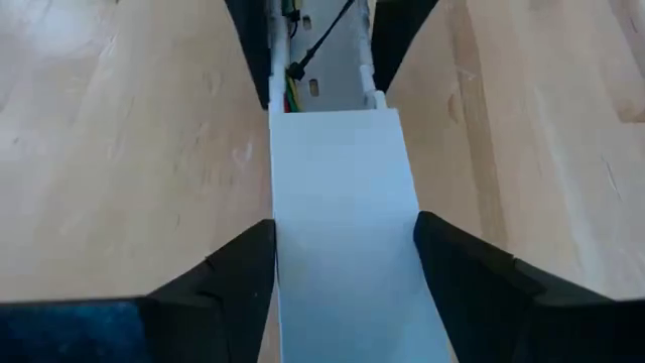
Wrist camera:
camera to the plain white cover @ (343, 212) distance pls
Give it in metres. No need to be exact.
0.10 meters
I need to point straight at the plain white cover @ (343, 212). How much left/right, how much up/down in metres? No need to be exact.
Left 0.00 meters / up 0.01 meters
